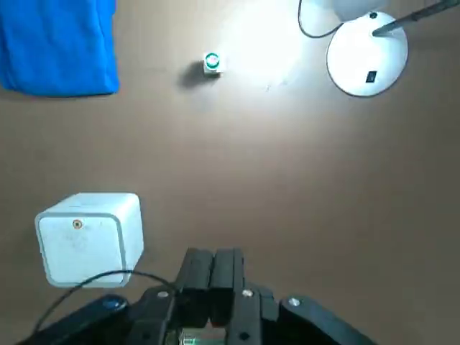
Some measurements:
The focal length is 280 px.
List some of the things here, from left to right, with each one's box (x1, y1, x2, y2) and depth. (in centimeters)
blue cloth: [0, 0, 119, 96]; 47.2 cm
white plastic box: [35, 193, 144, 288]; 47.2 cm
white plastic box: [203, 52, 225, 76]; 43.5 cm
white desk lamp: [327, 0, 460, 96]; 48.8 cm

